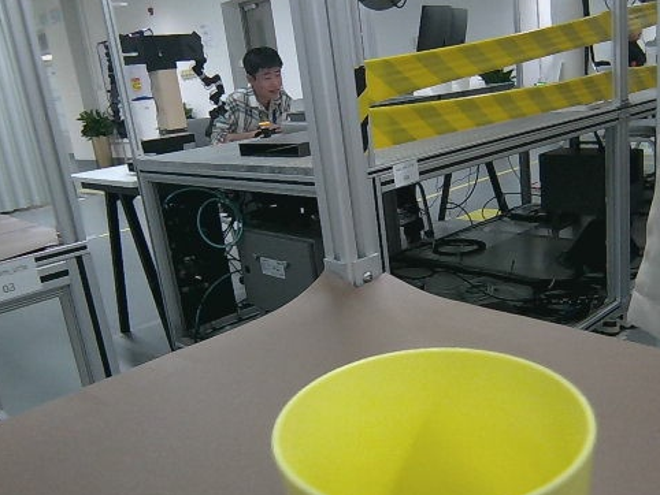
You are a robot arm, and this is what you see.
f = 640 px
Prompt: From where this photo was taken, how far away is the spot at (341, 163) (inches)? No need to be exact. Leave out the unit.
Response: 26

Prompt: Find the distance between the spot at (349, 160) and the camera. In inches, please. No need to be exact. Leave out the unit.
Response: 27

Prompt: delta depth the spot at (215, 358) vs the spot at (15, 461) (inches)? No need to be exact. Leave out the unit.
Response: 5

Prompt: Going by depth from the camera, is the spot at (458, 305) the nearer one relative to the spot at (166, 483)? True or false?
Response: False.

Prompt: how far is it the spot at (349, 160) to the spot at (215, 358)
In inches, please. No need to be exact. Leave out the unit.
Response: 10

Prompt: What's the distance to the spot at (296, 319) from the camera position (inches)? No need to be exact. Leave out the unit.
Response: 25

